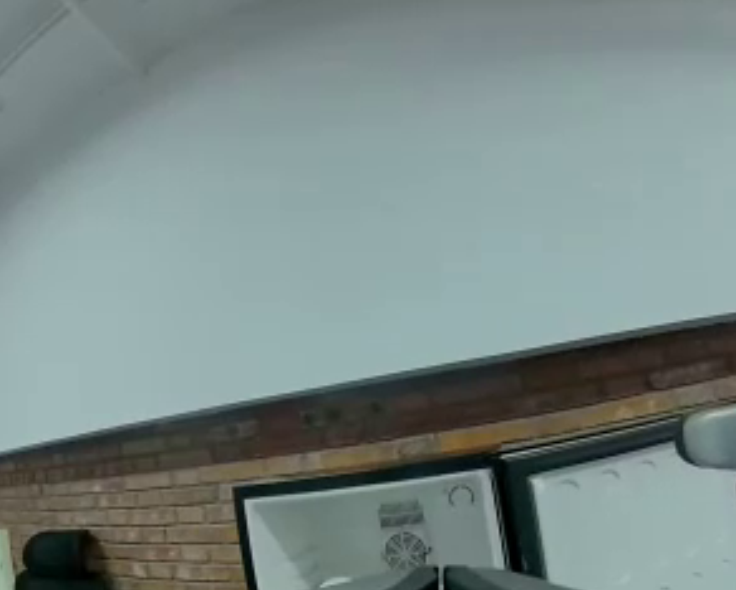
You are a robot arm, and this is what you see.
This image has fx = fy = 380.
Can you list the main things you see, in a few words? Open fridge, brick wall, large pale surface, black padded object, gripper.
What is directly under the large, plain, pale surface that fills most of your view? A brick wall is directly under the pale surface.
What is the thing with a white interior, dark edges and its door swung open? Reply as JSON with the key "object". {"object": "fridge"}
The spot at pixel x=676, y=566 and the spot at pixel x=117, y=152: how much farther off is the second one in metres? Roughly 1.192 metres.
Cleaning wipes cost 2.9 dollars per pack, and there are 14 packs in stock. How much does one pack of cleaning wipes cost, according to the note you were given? One pack of cleaning wipes costs 2.9 dollars.
0.27 metres — is the open fridge at pixel x=371, y=538 closer than that to the camera? Yes or no? No
